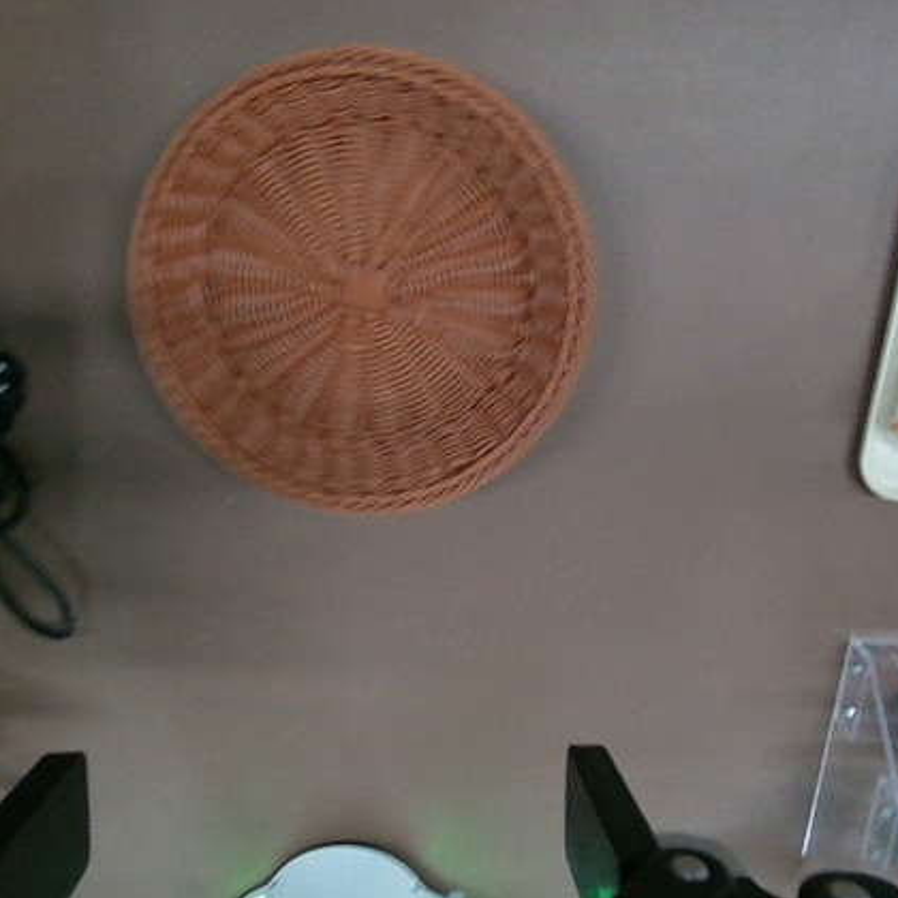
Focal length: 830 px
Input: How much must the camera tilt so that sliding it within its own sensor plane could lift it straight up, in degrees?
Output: Approximately 71 degrees
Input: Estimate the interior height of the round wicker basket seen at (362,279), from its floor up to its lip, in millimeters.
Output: Approximately 45 millimetres
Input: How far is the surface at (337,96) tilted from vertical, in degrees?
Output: Approximately 38 degrees
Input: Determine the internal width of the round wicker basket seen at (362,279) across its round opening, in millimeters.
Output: Approximately 278 millimetres
